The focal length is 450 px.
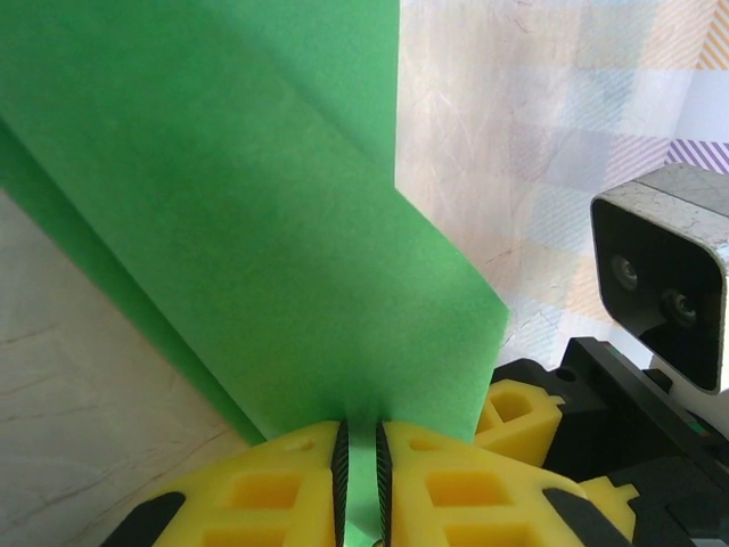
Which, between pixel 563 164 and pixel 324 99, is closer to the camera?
pixel 324 99

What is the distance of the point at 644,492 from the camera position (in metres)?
0.104

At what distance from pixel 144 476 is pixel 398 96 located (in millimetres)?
87

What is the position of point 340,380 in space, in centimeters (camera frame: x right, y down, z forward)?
(-0.4, 2.1, 9.0)

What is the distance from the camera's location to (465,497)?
0.071m

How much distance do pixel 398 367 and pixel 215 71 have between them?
66 millimetres

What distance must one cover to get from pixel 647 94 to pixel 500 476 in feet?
1.199

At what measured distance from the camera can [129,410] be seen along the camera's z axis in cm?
6.7

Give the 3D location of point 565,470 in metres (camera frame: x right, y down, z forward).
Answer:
(0.066, 0.062, 0.140)

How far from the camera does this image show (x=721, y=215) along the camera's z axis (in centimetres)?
9.5

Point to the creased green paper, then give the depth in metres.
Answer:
[251,228], 0.069 metres

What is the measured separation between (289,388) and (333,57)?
0.060 meters

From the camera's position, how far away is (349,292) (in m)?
0.084

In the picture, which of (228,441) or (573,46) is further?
(573,46)

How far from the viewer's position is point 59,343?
0.056m

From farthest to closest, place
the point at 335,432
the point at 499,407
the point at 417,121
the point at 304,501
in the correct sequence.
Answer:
the point at 499,407 > the point at 417,121 > the point at 335,432 > the point at 304,501

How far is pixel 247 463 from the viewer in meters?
0.072

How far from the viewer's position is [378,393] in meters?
0.096
